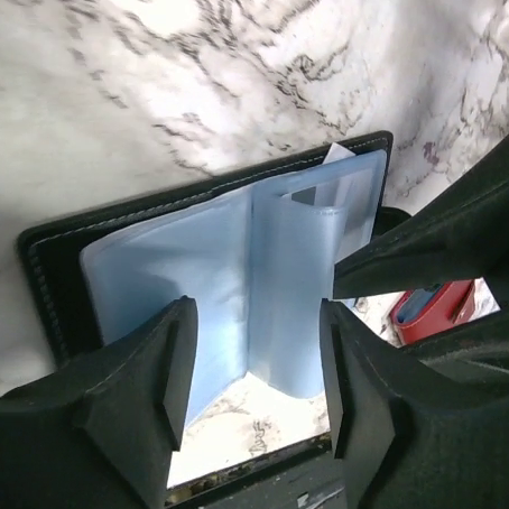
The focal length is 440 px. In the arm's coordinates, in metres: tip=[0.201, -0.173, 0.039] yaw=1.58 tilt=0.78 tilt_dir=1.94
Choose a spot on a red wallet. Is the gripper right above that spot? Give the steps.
Red wallet: at (449, 308)
Going straight down, the gripper lands at: (220, 280)
Error right in the image ≈ 0.187 m
Error up in the image ≈ -0.122 m
Image right, in the arm's axes = (cos(yaw), sin(yaw)) = (cos(1.58), sin(1.58)) = (-0.009, 1.000)
Image up, in the arm's axes = (-sin(yaw), cos(yaw)) = (-1.000, -0.009)
Move = error right × image right + error up × image up = 0.187 × (-0.009, 1.000) + (-0.122) × (-1.000, -0.009) = (0.120, 0.188) m
New position = tip + move = (0.201, -0.173) + (0.120, 0.188) = (0.321, 0.015) m
Length of the move = √(0.120² + 0.188²) = 0.223 m
Lined up (within 0.02 m)? 0.223 ≥ 0.02, so no
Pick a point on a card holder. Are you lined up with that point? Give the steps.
Card holder: at (240, 242)
Going straight down, the gripper lands at: (220, 280)
Error right in the image ≈ 0.010 m
Error up in the image ≈ 0.012 m
Image right, in the arm's axes = (cos(yaw), sin(yaw)) = (cos(1.58), sin(1.58)) = (-0.009, 1.000)
Image up, in the arm's axes = (-sin(yaw), cos(yaw)) = (-1.000, -0.009)
Move = error right × image right + error up × image up = 0.010 × (-0.009, 1.000) + 0.012 × (-1.000, -0.009) = (-0.012, 0.010) m
New position = tip + move = (0.201, -0.173) + (-0.012, 0.010) = (0.189, -0.163) m
Length of the move = √((-0.012)² + 0.010²) = 0.016 m
Lined up (within 0.02 m)? 0.016 < 0.02, so yes
